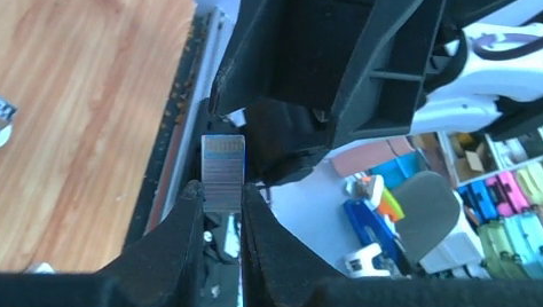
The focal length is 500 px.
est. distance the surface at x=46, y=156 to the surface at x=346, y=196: 607 millimeters
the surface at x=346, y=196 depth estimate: 890 millimeters
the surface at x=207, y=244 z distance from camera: 484 millimeters
